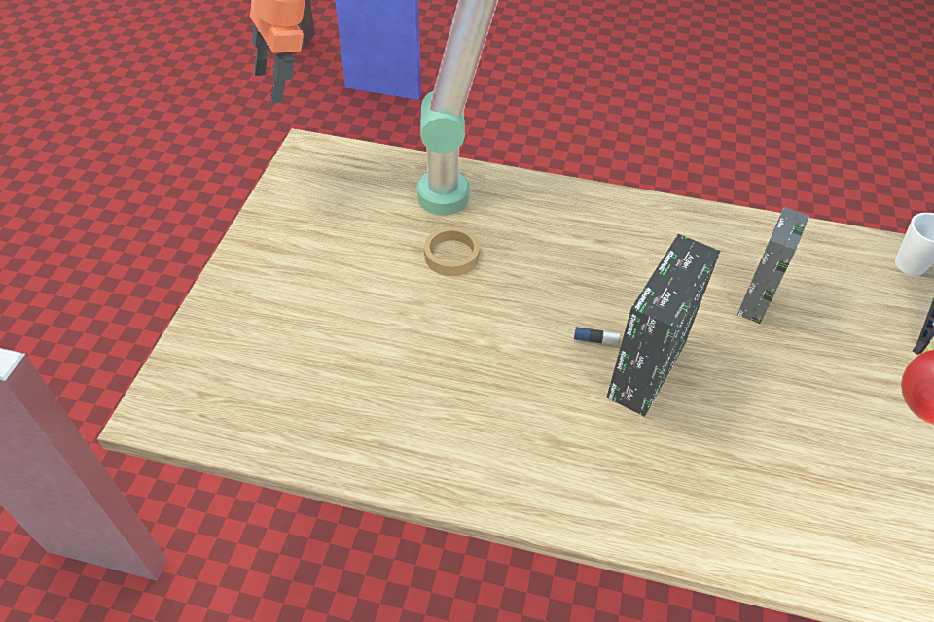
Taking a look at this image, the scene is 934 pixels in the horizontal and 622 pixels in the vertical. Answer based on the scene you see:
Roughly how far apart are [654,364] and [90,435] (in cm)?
173.1

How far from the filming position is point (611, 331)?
1246 mm

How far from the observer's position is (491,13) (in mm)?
1161

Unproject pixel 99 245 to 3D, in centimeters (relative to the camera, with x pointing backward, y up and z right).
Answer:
(-265.5, 22.1, -123.4)

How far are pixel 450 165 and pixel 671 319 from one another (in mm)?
532

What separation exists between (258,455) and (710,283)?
0.784 m

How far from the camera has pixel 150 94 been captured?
3.196 meters

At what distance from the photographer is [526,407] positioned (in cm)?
117.6

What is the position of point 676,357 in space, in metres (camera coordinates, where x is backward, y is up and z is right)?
(-1.216, -0.071, 0.322)

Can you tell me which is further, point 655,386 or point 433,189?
point 433,189

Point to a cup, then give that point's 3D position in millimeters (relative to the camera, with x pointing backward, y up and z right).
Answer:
(916, 246), at (-1312, 107, 747)

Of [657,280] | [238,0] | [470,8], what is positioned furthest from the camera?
[238,0]

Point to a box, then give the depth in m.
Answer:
(772,264), 1.190 m

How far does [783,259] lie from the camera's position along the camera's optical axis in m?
1.175

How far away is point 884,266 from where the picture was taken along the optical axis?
137.3 cm

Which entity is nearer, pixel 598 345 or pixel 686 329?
pixel 686 329

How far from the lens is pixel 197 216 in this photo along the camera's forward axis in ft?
9.031

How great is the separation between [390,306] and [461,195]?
26.2 centimetres

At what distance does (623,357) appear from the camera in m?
1.102
